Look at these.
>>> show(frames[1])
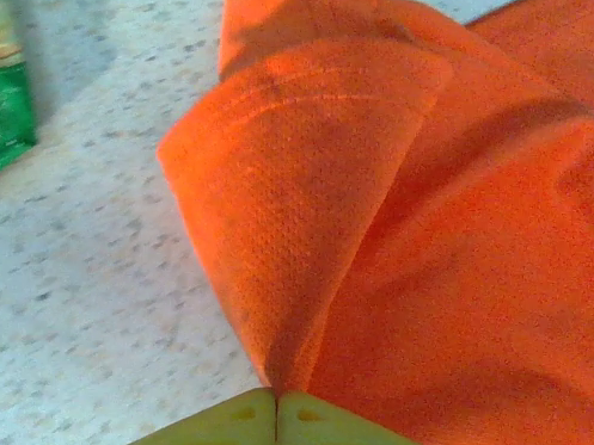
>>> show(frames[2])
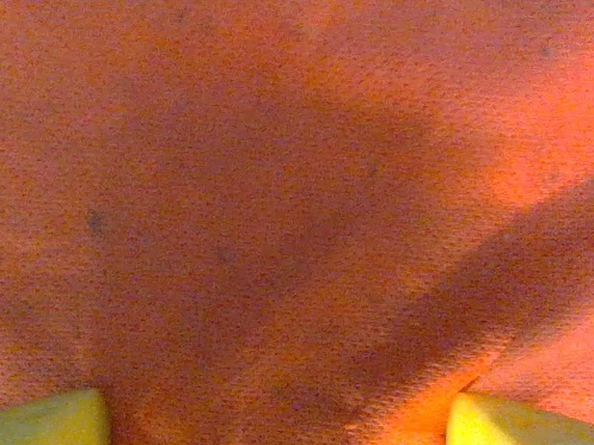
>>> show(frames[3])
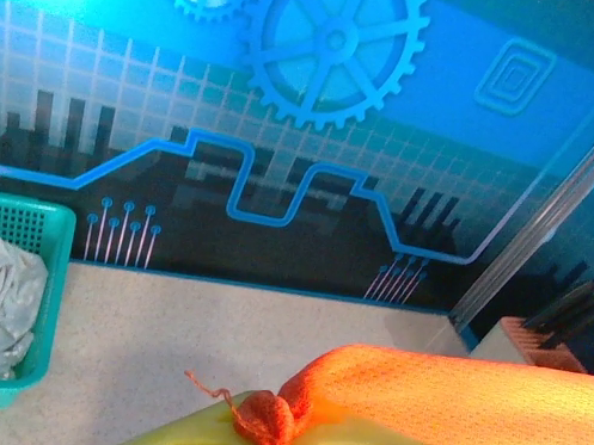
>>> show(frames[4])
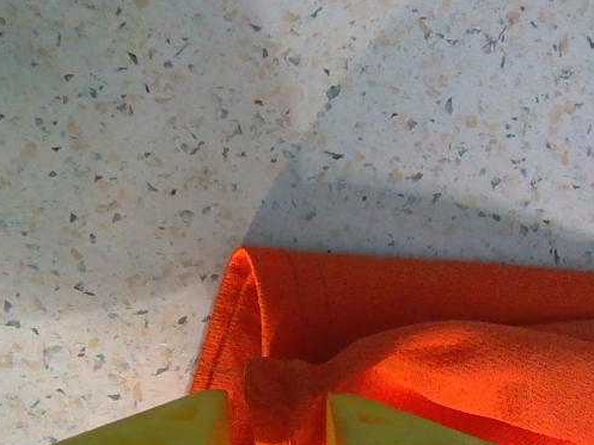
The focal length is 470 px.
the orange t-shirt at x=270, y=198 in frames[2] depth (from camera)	87 mm.
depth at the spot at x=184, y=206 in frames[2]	86 mm.
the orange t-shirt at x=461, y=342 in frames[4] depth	104 mm.
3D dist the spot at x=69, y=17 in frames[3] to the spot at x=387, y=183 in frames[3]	586 mm.
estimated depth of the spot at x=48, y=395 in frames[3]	598 mm.
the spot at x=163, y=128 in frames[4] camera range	115 mm.
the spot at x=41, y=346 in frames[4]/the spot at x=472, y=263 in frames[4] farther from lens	The spot at x=472, y=263 in frames[4].
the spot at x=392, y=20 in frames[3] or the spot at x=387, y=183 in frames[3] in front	The spot at x=392, y=20 in frames[3].
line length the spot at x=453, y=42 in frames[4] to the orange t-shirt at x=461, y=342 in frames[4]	82 mm.
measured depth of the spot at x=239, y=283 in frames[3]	954 mm.
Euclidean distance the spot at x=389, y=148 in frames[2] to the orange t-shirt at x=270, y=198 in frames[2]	24 mm.
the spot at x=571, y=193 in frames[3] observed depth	989 mm.
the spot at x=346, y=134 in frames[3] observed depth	810 mm.
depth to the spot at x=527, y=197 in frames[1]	177 mm.
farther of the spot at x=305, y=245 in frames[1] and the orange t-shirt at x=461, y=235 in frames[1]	The orange t-shirt at x=461, y=235 in frames[1].
